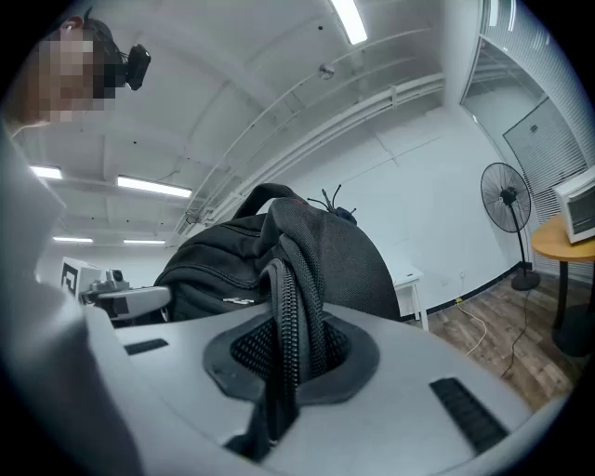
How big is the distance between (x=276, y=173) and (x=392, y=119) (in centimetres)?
200.9

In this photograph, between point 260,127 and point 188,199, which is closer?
point 260,127

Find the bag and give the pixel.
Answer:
(288,325)

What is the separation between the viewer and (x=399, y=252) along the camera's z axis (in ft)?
5.06

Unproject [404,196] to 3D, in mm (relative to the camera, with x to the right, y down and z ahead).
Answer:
(1367, -479, 1507)

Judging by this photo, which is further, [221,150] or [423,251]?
[221,150]

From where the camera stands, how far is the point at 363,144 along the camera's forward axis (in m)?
1.78

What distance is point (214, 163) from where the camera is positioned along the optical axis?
2411 millimetres

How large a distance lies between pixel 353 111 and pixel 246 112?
1.64 metres

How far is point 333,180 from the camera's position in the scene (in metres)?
2.03

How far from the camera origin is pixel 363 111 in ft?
4.44

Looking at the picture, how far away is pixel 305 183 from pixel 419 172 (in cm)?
169.6

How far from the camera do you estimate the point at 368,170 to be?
175.4cm

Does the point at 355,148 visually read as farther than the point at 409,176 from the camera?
Yes

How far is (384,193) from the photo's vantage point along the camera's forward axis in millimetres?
1649

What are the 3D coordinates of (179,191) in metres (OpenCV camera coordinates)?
(-1.949, -0.715, 1.876)

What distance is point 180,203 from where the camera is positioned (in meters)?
2.73

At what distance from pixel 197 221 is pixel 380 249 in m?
3.87
